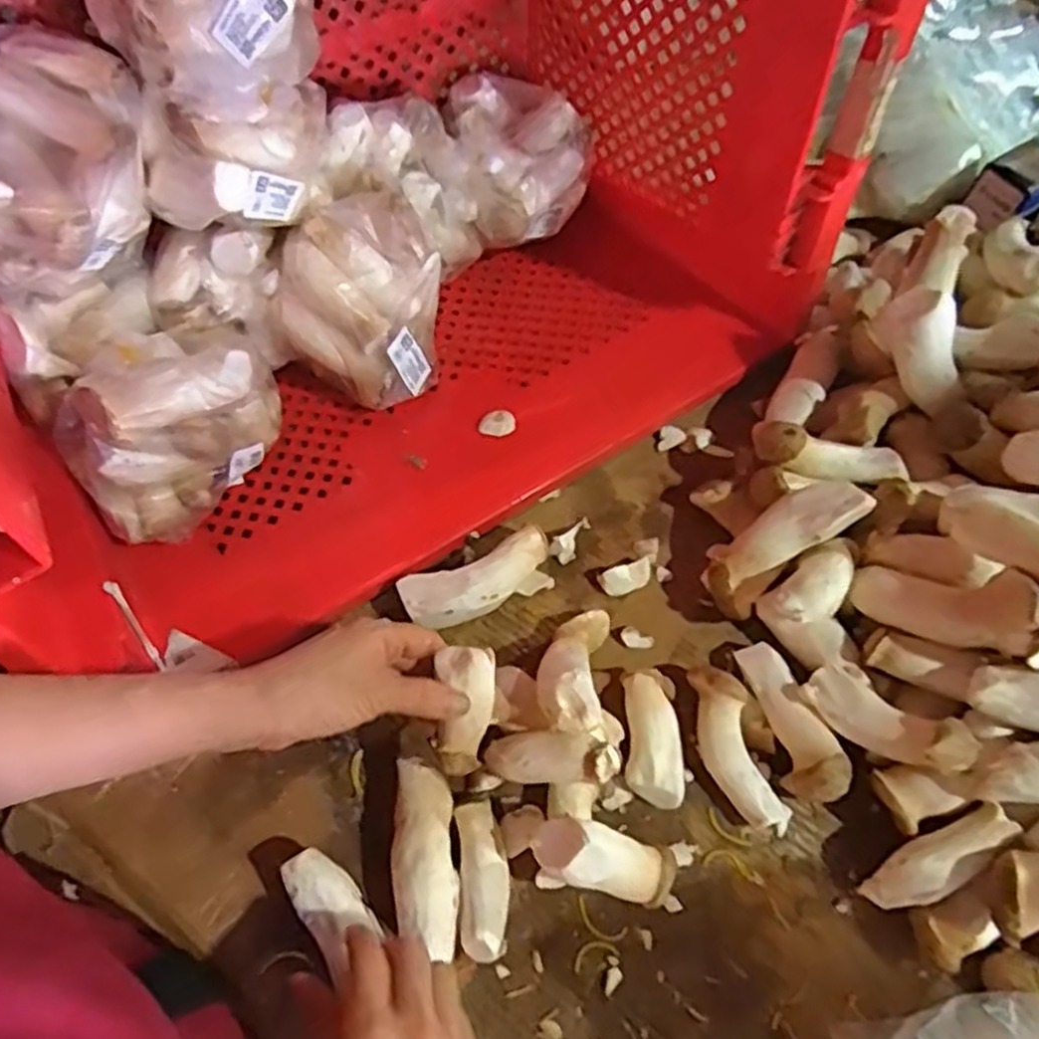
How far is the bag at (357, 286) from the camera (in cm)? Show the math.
Endpoints: (366, 190), (365, 407)
Physical size ~ 17.1 cm
Size in the image = sqrt((366 - 365)**2 + (407 - 190)**2) = 217 px
Focal length ~ 780 px
Distance from the camera = focal length * physical size / size in the image = 780 * 17.1 / 217 = 61.5 cm
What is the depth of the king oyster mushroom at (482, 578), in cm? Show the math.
Endpoints: (405, 611), (548, 551)
Physical size ~ 11.1 cm
Size in the image = sqrt((548 - 405)**2 + (611 - 551)**2) = 155 px
Distance from the camera = focal length * physical size / size in the image = 780 * 11.1 / 155 = 55.9 cm
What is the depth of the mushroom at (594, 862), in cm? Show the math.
Endpoints: (530, 846), (675, 874)
Physical size ~ 8.5 cm
Size in the image = sqrt((675 - 530)**2 + (874 - 846)**2) = 148 px
Distance from the camera = focal length * physical size / size in the image = 780 * 8.5 / 148 = 44.8 cm
